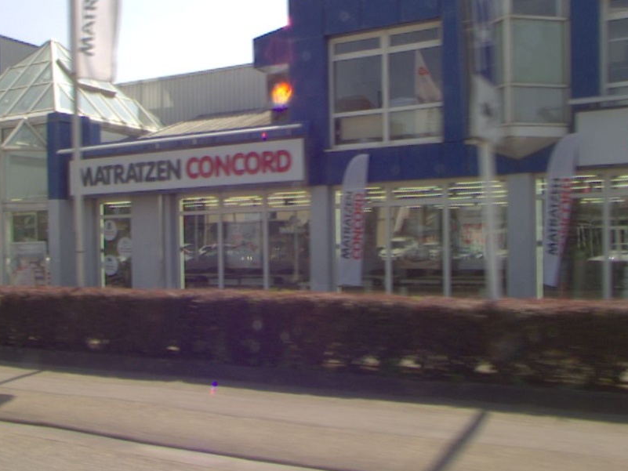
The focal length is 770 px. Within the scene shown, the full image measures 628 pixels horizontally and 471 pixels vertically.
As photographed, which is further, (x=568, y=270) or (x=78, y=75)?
(x=568, y=270)

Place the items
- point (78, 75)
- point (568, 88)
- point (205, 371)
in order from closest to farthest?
1. point (205, 371)
2. point (78, 75)
3. point (568, 88)

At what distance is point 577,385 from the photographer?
7.11m

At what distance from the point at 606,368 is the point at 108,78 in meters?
6.59

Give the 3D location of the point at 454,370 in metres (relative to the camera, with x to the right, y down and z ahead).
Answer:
(1.32, 1.24, 7.52)

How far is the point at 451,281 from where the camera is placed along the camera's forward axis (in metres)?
15.3

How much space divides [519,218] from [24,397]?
32.2ft

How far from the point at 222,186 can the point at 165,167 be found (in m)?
1.62

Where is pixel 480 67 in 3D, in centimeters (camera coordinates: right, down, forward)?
(151, -149, 737)

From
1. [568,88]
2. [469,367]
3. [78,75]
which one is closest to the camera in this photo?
[469,367]

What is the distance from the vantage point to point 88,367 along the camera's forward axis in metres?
9.11

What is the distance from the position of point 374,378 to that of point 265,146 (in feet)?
30.2

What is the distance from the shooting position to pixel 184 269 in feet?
72.0

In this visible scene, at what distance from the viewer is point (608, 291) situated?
14.1 metres

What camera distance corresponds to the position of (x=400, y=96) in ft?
63.4

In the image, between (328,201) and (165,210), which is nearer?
(328,201)

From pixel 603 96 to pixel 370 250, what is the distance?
23.5 feet

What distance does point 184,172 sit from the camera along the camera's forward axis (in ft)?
55.8

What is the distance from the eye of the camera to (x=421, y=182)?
612 inches

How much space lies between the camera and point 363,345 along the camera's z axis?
8.06 metres

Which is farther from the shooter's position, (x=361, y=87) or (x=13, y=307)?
(x=361, y=87)

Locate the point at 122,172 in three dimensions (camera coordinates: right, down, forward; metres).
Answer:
(-4.53, -1.43, 17.79)

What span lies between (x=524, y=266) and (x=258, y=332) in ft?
24.6
